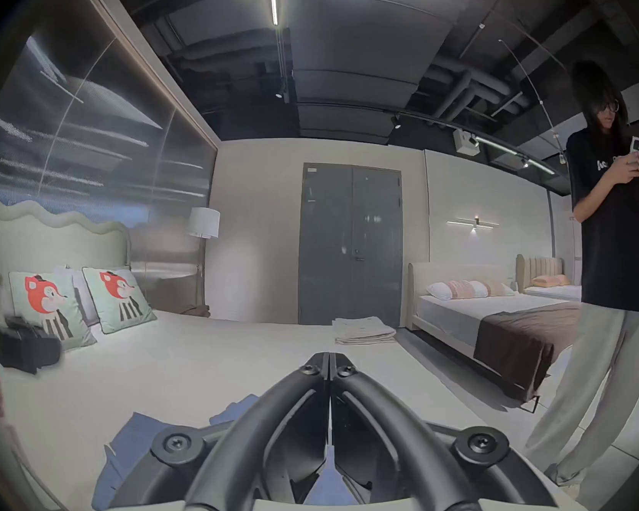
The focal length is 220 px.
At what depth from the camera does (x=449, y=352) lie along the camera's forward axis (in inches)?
71.54

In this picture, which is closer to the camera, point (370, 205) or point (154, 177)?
point (154, 177)

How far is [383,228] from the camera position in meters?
2.956

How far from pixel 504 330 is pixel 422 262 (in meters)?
1.932

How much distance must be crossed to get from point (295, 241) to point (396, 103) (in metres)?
2.199

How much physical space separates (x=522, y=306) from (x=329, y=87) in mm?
3108

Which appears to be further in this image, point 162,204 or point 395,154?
point 395,154

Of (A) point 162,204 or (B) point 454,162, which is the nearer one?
(A) point 162,204

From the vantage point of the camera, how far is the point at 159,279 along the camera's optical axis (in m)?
1.865

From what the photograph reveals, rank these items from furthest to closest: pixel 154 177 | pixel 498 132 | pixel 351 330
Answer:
1. pixel 498 132
2. pixel 154 177
3. pixel 351 330

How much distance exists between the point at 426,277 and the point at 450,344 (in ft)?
3.733

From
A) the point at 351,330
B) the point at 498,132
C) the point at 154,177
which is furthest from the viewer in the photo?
the point at 498,132

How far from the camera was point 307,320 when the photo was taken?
287.6 cm

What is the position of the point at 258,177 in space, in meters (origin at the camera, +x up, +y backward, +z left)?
(1.120, -2.964, 0.888)

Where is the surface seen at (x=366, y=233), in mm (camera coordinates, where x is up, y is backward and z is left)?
(307, -2949, -641)

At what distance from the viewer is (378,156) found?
9.871ft

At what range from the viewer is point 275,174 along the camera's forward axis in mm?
2970

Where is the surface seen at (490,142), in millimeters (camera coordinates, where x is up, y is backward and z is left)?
(1647, -2174, -2398)

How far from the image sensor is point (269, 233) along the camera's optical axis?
292.4 cm

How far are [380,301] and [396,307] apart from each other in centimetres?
25.6

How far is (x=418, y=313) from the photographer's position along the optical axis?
2545mm

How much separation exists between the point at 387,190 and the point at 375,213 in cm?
39.8

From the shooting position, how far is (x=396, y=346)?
3.043 ft
